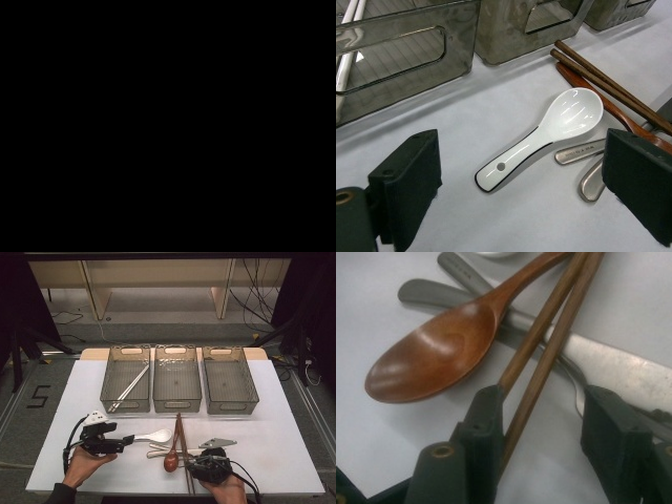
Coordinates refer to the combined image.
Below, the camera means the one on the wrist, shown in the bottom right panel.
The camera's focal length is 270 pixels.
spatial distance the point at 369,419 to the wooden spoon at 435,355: 62 millimetres
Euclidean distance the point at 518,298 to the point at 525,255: 33 millimetres
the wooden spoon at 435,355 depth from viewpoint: 122 millimetres
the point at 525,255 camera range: 170 millimetres
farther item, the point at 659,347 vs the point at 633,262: the point at 633,262
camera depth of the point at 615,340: 131 millimetres
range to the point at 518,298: 158 millimetres
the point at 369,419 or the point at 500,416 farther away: the point at 369,419
